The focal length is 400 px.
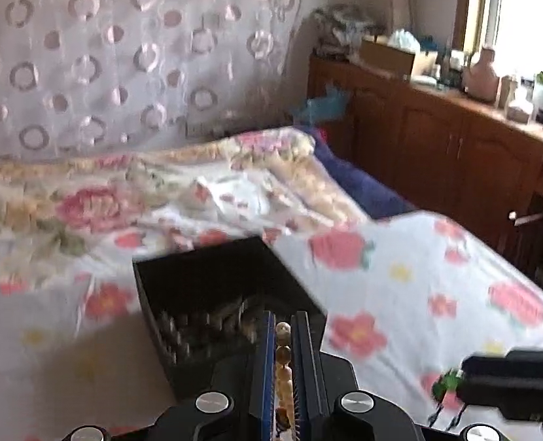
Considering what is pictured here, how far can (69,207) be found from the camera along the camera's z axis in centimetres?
104.7

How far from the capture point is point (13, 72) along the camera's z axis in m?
1.57

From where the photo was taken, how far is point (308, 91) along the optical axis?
2.36 m

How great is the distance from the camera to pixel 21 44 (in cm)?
152.3

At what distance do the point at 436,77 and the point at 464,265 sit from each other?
158.9 centimetres

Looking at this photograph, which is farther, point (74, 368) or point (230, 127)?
point (230, 127)

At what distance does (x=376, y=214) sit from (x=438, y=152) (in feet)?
2.24

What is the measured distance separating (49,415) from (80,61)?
6.209 ft

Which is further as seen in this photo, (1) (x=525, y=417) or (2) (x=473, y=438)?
(1) (x=525, y=417)

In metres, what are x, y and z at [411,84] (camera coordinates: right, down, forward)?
(0.622, -0.610, 1.658)

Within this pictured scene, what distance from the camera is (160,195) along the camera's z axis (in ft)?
3.71

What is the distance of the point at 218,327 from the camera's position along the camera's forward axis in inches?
12.84

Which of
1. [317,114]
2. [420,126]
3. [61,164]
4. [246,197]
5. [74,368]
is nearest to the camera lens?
[74,368]

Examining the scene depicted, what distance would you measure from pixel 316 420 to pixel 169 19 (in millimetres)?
2105

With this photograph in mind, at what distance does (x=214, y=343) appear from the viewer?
0.32 meters

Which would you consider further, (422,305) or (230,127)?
(230,127)

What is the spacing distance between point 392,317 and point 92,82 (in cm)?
191.3

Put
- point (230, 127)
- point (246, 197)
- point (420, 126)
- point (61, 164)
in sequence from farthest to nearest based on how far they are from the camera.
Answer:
point (230, 127) > point (420, 126) > point (61, 164) > point (246, 197)

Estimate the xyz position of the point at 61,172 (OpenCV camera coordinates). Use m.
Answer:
(-0.713, -0.163, 1.228)

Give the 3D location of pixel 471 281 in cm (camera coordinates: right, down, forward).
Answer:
(23.6, 7.2, 43.3)

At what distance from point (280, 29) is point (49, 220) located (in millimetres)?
1663

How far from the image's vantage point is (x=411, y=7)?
1980mm

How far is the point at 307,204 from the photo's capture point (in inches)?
44.21
